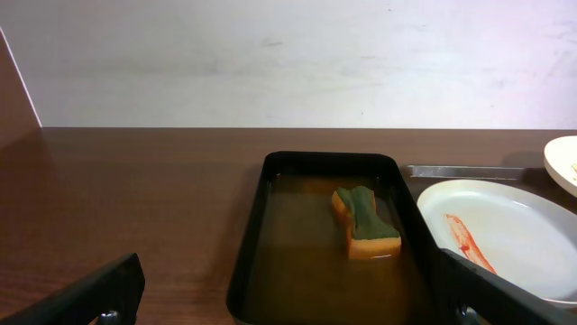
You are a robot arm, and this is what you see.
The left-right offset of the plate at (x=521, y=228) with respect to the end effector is 28.2cm to the right.
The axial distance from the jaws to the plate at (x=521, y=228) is 21.1cm.
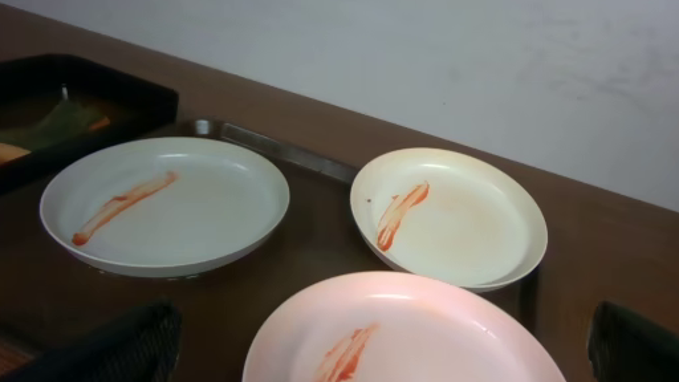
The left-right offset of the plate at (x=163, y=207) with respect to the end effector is 19.4cm to the left.
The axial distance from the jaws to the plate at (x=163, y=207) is 25.3cm.
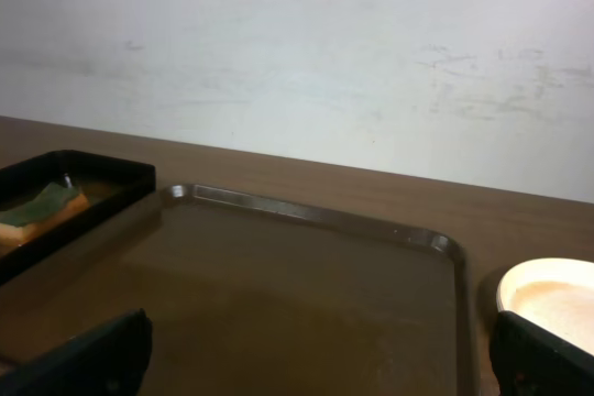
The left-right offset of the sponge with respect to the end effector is 33.4cm to the left.
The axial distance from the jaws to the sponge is 26.1cm.
